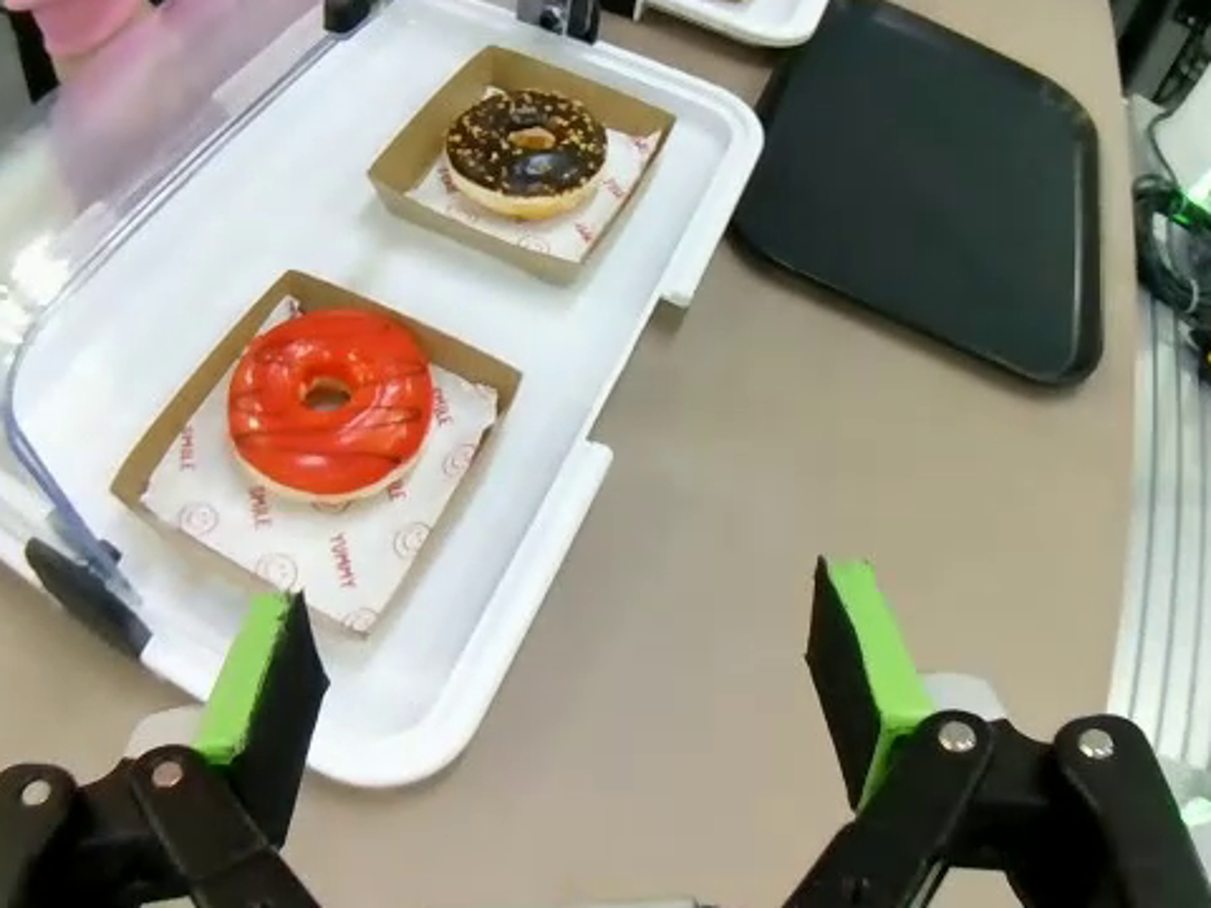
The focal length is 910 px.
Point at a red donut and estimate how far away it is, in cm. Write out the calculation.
Position in the image: (329, 404)
Opposite edges: (230, 404), (430, 404)
Size in the image = 430 - 230 = 200 px
Real size ≈ 8.9 cm
Distance from the camera = focal length × real size / size in the image = 910 × 8.9 / 200 = 40.5 cm
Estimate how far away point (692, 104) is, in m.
0.559
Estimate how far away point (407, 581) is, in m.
0.384
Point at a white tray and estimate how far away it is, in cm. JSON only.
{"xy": [783, 8], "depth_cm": 64.9}
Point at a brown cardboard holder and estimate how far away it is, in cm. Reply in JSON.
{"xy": [407, 157], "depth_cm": 50.5}
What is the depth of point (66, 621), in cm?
36.0
